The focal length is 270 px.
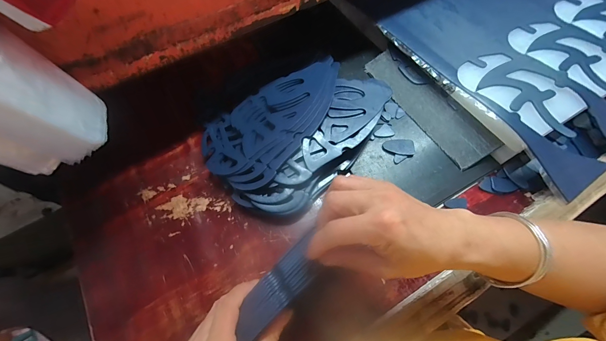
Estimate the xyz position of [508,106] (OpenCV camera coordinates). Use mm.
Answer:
(289, -90, 374)

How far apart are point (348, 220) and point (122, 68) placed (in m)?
0.32

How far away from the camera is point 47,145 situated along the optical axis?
0.801 feet

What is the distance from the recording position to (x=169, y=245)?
0.35 m

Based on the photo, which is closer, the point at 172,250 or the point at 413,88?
the point at 172,250

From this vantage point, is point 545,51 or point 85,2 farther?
point 545,51

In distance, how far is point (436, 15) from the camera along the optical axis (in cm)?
46.8

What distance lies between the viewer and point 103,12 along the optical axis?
0.28 m

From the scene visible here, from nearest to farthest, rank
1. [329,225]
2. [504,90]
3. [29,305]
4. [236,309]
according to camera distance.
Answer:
[329,225] → [236,309] → [504,90] → [29,305]

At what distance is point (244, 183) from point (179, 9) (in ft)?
0.73

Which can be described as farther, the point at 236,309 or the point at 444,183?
the point at 444,183

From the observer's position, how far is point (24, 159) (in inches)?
9.69

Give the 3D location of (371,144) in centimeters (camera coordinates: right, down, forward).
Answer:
(10.4, -3.9, 40.2)

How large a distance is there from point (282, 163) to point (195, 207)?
0.14m

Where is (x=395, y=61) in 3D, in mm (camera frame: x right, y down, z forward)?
(161, -188, 462)

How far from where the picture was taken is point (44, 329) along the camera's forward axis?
0.48 meters

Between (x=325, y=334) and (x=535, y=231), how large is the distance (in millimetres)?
231

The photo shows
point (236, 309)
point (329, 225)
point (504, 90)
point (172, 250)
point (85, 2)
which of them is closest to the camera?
point (329, 225)

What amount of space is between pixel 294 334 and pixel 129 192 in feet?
0.98

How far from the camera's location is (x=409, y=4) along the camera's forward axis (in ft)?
1.57

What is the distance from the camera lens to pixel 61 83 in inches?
9.69

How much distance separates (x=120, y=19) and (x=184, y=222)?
0.25 m

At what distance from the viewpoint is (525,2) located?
1.627 feet
